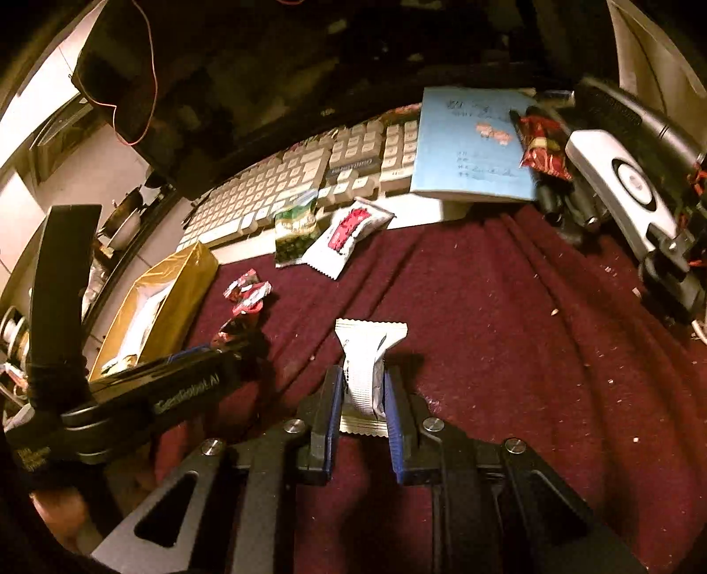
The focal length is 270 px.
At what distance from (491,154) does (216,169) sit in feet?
1.347

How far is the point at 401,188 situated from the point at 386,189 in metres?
0.012

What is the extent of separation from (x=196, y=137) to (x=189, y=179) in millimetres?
110

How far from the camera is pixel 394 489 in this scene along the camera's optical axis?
3.85 inches

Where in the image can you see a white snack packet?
(369, 348)

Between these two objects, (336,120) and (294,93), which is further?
(336,120)

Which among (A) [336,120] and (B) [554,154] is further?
(A) [336,120]

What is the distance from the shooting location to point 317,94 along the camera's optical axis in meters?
0.248

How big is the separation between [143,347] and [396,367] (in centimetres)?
22.6

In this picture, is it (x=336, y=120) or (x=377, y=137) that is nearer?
(x=377, y=137)

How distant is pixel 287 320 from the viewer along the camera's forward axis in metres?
0.188

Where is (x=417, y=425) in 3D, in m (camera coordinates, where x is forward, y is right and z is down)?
(0.076, 0.018, 0.037)

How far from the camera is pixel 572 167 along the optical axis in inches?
4.42

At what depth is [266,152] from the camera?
33.6 cm

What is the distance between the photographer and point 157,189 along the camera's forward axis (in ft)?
3.743

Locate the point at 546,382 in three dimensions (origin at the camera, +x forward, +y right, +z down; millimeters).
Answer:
(95, 81, 34)

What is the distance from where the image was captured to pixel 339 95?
0.808 ft

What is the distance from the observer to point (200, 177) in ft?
1.272
